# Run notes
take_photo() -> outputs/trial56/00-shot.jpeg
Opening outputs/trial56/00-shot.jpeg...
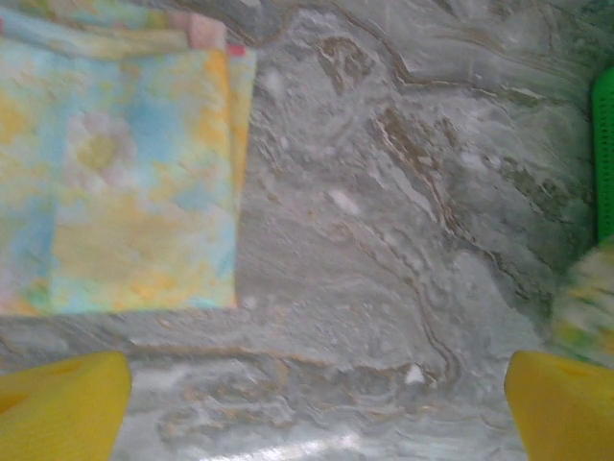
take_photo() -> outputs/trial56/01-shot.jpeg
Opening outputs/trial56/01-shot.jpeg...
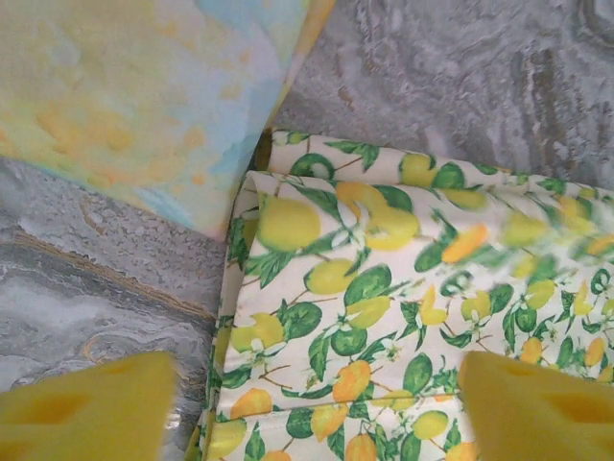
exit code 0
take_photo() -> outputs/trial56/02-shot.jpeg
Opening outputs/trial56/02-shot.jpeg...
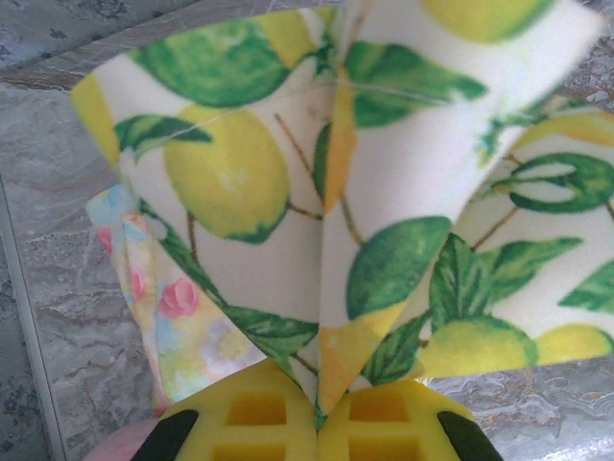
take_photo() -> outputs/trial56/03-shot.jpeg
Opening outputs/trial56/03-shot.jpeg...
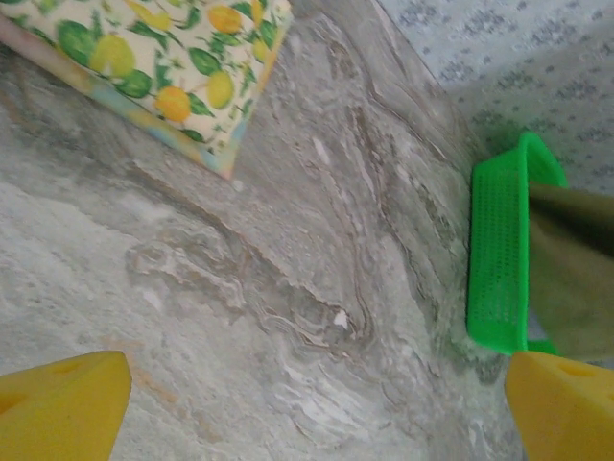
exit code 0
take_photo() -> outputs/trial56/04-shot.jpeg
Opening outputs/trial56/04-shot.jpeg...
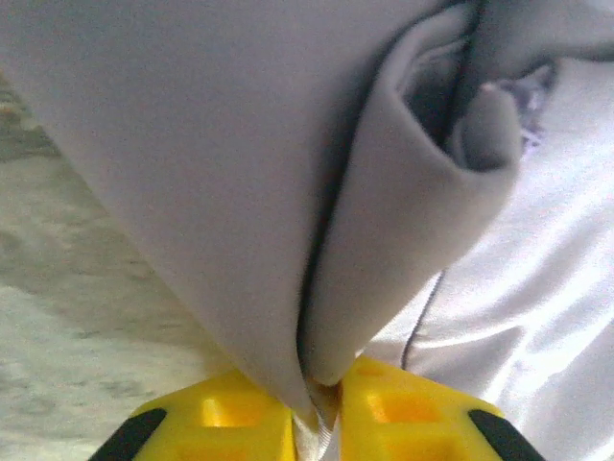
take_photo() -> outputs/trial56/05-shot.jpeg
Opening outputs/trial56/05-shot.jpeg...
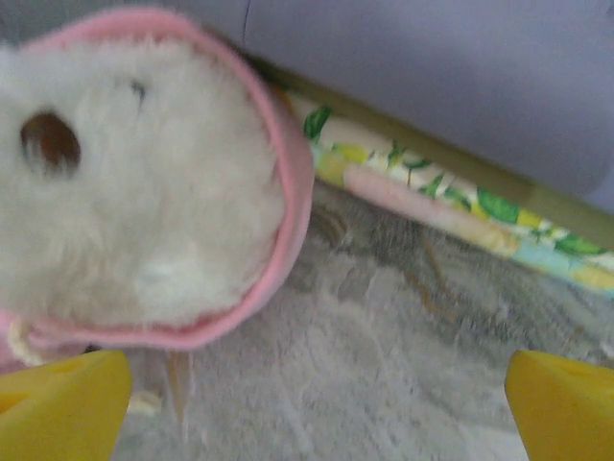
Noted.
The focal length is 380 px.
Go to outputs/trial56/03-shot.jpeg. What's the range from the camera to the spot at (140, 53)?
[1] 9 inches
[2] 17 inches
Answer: 1
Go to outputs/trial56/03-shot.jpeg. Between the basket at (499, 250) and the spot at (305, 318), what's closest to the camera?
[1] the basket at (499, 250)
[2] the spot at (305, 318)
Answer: 2
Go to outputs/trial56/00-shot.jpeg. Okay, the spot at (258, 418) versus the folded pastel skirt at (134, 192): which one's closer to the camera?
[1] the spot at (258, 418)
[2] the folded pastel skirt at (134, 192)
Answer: 2
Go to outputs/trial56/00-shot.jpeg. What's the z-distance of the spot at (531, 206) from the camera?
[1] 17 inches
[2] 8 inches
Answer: 1
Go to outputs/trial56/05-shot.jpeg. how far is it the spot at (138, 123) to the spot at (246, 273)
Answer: 2 inches
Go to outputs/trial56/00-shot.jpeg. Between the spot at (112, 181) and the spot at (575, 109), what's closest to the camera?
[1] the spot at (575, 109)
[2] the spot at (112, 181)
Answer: 2
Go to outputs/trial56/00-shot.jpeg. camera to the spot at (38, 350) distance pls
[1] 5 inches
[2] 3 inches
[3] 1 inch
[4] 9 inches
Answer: 4
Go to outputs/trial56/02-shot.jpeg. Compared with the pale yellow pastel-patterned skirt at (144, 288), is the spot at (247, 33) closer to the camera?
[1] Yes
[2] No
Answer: 1
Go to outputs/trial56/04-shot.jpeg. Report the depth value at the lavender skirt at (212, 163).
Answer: 2 inches
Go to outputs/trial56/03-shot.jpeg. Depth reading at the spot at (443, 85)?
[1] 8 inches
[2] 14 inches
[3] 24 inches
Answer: 3
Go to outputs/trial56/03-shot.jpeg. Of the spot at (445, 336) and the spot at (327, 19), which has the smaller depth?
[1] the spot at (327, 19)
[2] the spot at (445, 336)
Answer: 1
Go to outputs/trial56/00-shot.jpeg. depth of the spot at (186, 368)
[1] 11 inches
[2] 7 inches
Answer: 1
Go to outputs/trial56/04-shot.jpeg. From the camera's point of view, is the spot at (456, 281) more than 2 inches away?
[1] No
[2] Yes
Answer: 2
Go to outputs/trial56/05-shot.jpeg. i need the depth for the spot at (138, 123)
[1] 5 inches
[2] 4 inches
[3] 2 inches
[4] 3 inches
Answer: 2
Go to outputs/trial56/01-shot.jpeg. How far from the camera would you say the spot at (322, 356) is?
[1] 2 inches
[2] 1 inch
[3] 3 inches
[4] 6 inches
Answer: 4
